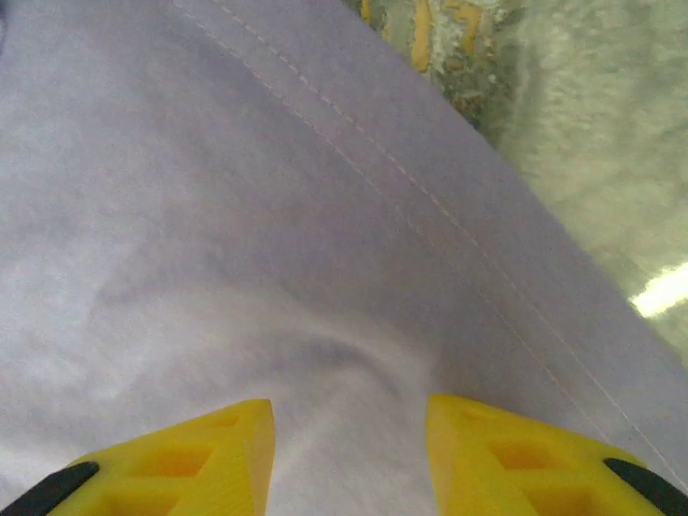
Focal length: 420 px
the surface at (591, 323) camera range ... 8.7 cm
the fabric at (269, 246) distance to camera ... 10.0 cm
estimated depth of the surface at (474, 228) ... 8.7 cm
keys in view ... nope
